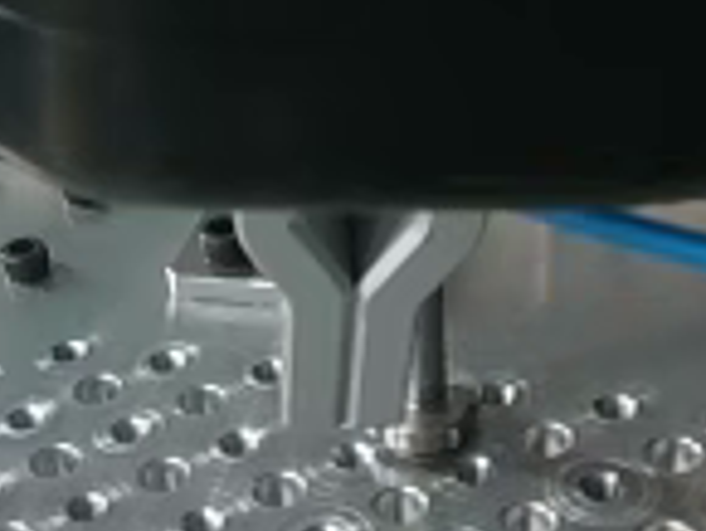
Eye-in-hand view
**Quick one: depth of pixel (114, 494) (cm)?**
24.1 cm

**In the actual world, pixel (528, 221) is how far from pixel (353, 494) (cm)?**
8.6 cm

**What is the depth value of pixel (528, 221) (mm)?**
302 mm

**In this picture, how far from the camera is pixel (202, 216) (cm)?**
31.2 cm

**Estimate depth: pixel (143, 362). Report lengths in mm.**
271 mm

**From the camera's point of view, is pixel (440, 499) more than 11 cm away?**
yep

